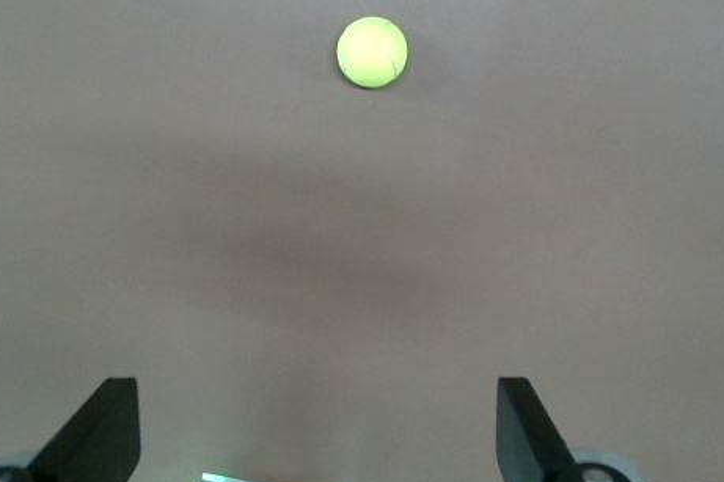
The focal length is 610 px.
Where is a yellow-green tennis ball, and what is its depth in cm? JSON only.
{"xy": [372, 49], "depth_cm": 55.6}
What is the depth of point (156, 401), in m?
0.69
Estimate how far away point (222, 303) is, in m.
0.67
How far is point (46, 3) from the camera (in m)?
0.60
